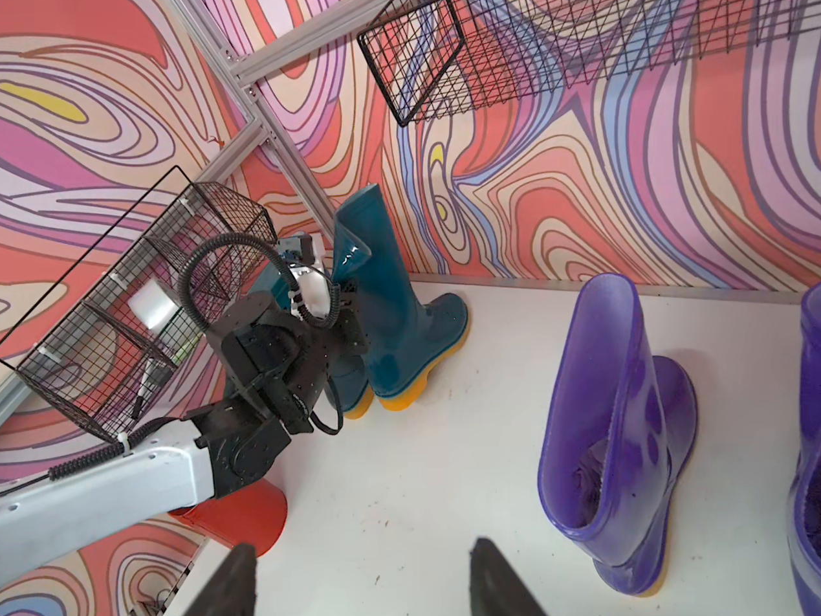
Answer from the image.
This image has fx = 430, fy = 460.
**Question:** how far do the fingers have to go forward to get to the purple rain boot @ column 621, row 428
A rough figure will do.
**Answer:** 14cm.

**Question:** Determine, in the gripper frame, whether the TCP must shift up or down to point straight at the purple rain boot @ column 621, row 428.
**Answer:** Down.

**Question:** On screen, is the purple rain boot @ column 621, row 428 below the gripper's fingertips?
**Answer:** No.

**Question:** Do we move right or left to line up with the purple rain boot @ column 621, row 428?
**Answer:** Right.

